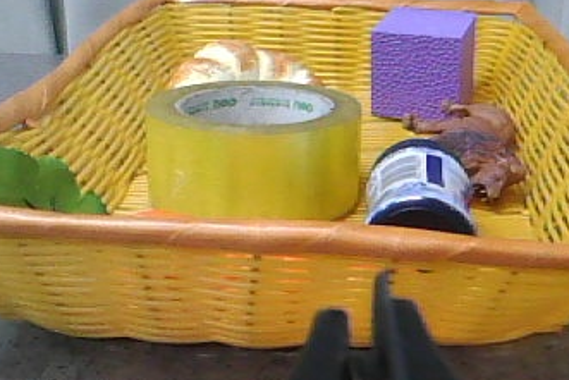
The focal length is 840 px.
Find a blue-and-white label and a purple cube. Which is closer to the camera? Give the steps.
Blue-and-white label: at (420, 188), depth ≈ 33.9 cm
Purple cube: at (423, 59), depth ≈ 53.8 cm
Comparison: 33.9 < 53.8
Closer to the camera: blue-and-white label
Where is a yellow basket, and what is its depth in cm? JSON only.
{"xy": [270, 270], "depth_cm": 27.7}
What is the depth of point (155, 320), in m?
0.300
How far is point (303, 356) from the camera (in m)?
0.097
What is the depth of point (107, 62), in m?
0.512
